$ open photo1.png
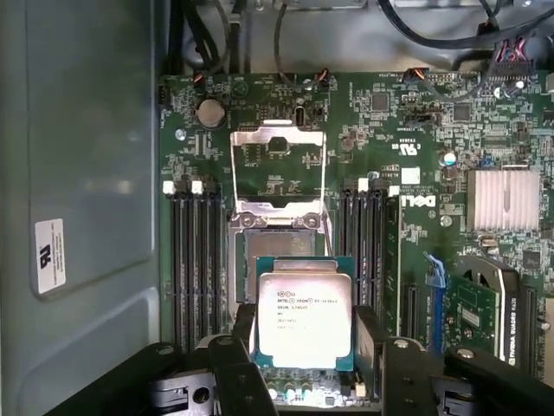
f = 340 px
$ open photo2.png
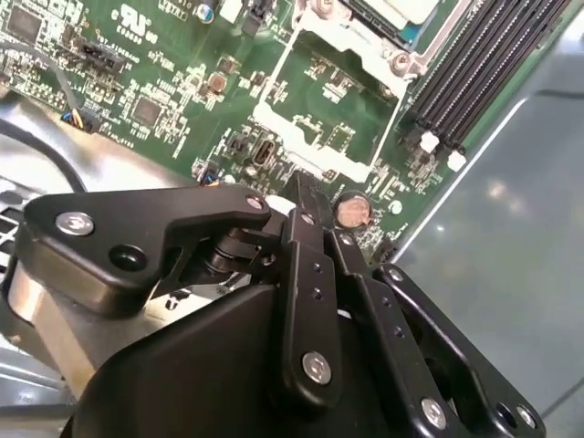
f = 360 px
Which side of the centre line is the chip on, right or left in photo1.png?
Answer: Right.
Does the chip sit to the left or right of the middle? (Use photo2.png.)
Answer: Left.
